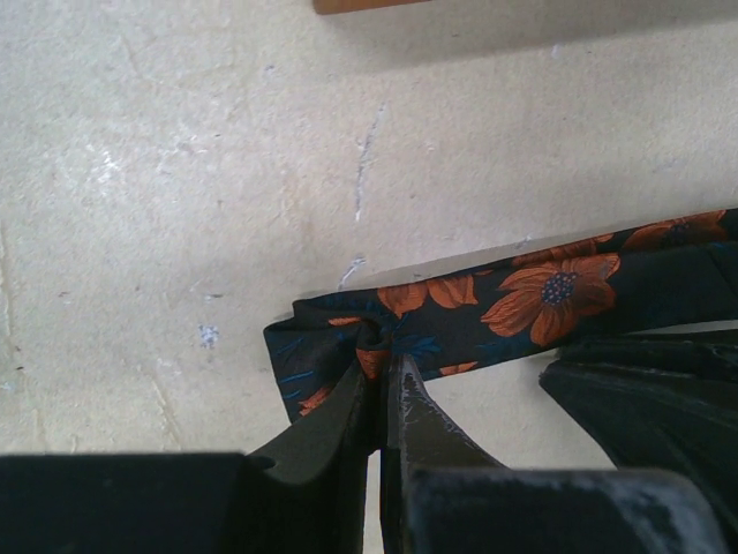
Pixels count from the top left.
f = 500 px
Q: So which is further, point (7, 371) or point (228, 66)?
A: Point (7, 371).
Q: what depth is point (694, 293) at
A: Approximately 0.161m.
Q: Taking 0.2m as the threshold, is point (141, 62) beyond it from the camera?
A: No.
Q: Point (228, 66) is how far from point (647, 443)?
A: Approximately 0.159m.
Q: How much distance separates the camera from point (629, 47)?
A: Approximately 0.143m.
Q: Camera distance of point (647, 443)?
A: Approximately 0.135m.
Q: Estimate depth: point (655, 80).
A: Approximately 0.146m.
